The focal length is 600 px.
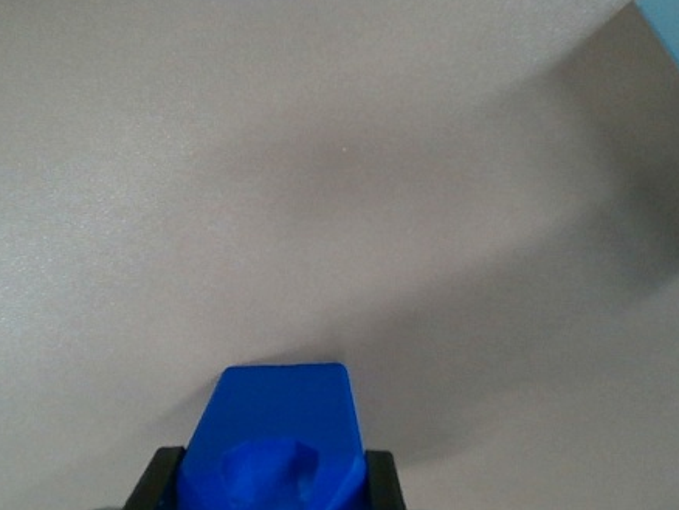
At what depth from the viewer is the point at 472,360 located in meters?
0.216

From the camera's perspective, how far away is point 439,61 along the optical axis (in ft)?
0.670

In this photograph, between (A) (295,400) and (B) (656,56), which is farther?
(B) (656,56)

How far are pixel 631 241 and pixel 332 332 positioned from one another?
111 millimetres

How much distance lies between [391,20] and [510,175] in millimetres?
67

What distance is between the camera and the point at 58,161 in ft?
0.657

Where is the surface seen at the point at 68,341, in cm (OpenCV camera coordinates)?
(-9.6, 3.1, 20.7)

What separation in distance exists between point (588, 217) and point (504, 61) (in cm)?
6.2

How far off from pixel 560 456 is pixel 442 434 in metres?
0.045

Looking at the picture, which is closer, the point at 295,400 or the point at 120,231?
the point at 295,400

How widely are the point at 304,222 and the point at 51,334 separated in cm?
9.8

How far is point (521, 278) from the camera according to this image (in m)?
0.214

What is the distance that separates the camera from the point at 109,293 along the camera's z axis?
0.206 meters

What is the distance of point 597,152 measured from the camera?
21.1cm

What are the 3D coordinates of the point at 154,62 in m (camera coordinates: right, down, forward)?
(-0.062, -0.064, 0.199)

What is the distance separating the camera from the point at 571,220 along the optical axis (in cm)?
21.3

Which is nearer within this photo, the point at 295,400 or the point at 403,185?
the point at 295,400

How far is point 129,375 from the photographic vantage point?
0.210 metres

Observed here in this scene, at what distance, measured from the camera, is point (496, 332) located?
0.708ft

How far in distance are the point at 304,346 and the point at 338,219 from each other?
4.7 centimetres

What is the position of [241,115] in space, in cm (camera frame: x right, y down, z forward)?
(-3.3, -4.7, 20.2)
